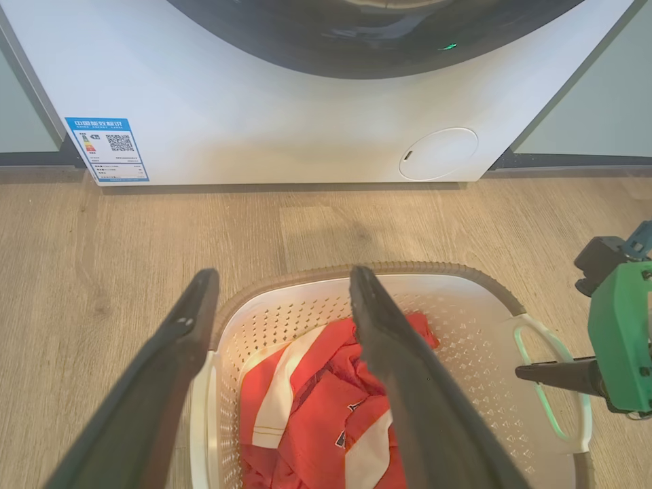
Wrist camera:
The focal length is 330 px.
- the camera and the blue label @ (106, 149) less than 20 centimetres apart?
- no
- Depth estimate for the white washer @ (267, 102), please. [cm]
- Somewhere near 35.5 centimetres.
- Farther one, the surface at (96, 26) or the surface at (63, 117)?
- Probably the surface at (63, 117).
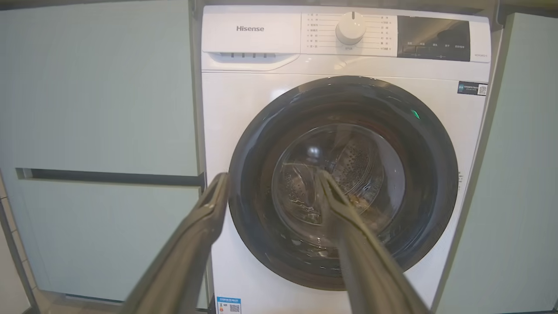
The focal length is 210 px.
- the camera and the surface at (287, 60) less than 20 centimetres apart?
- no
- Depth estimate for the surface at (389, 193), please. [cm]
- Somewhere near 47.8 centimetres.
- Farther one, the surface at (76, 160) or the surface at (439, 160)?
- Probably the surface at (76, 160).
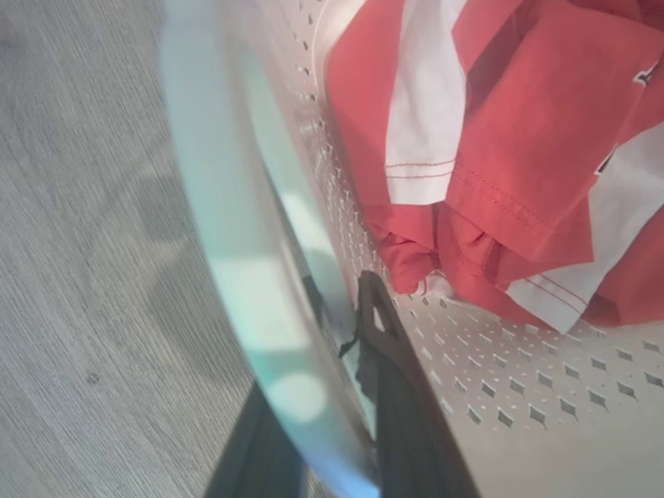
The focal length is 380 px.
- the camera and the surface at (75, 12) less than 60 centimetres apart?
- yes
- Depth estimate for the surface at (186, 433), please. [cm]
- Somewhere near 33.4 centimetres.
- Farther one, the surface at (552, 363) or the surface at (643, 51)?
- Probably the surface at (552, 363).
